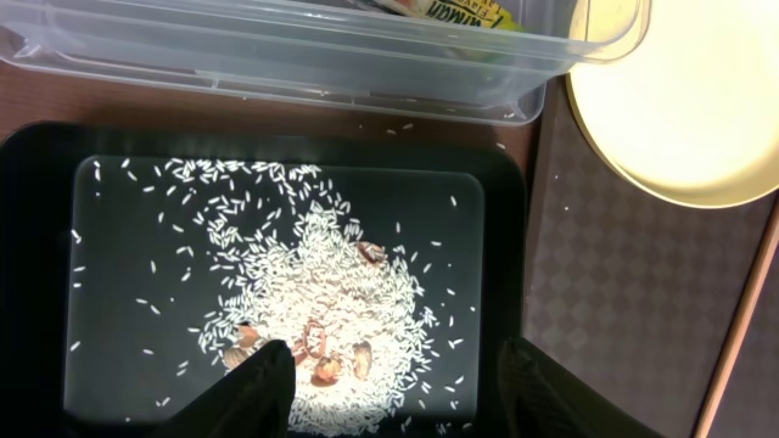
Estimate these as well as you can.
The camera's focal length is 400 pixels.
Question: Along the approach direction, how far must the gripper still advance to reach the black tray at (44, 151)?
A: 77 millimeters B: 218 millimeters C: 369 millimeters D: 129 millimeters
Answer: D

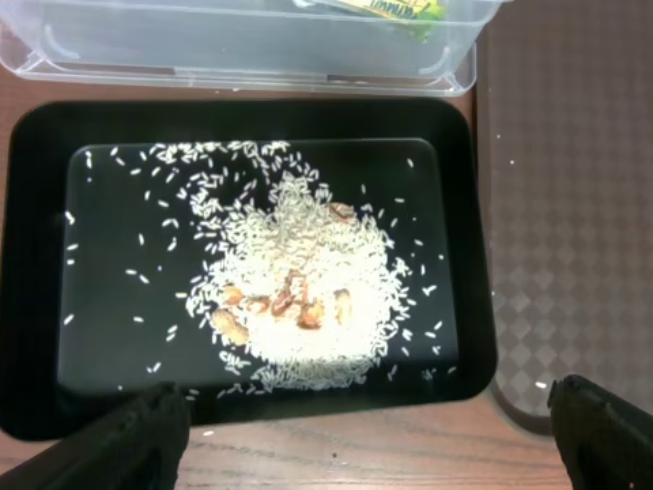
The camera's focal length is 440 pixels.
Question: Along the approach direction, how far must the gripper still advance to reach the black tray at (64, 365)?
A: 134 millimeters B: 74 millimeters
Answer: A

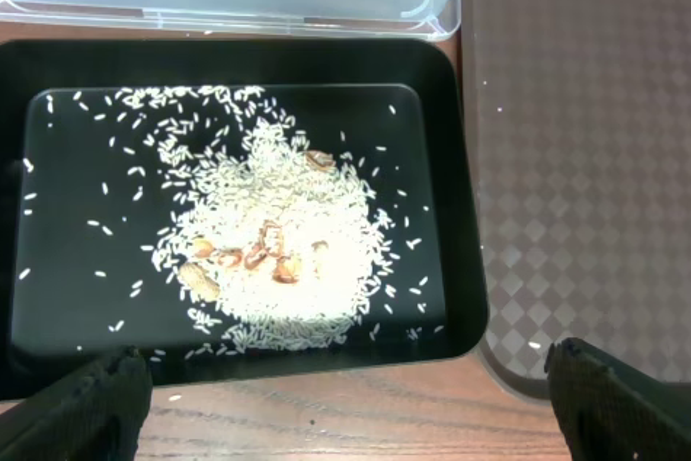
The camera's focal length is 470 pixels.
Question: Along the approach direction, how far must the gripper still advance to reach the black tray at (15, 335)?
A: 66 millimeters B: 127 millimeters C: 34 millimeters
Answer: B

